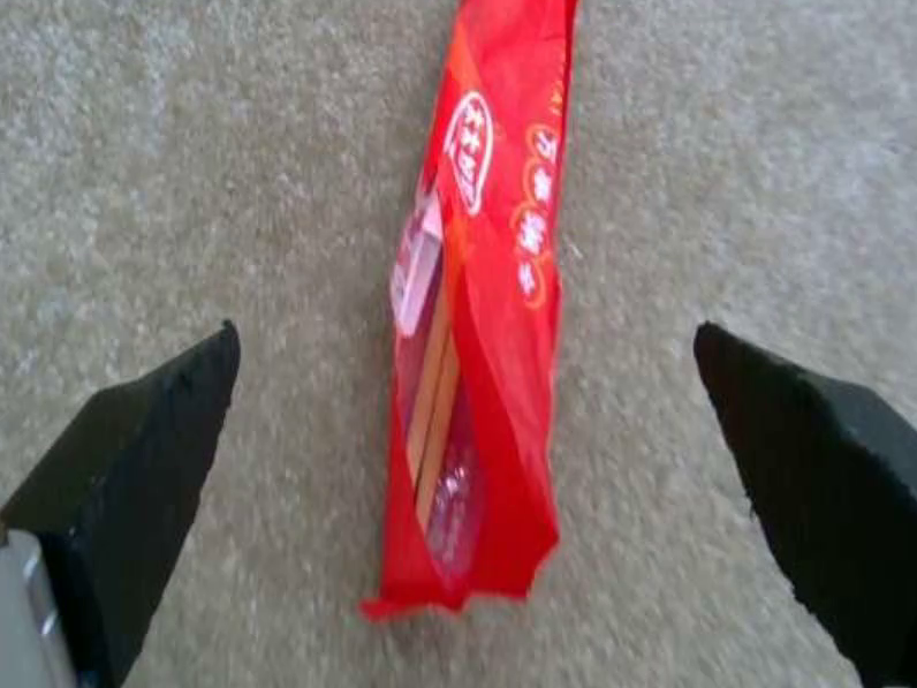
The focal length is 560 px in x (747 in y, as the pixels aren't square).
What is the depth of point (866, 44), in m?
0.287
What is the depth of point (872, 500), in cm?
7.8
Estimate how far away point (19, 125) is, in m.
0.197
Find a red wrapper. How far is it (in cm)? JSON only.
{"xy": [483, 315], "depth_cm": 16.3}
